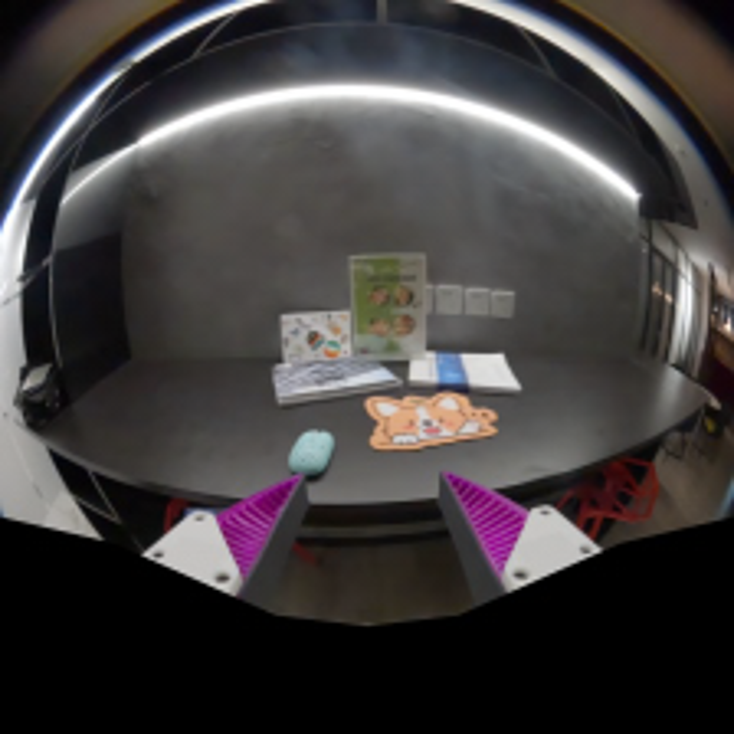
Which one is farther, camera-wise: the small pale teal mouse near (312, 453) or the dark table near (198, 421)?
the dark table
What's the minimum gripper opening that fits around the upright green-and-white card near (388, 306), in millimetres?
208 mm
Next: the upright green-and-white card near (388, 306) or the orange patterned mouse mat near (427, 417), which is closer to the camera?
the orange patterned mouse mat
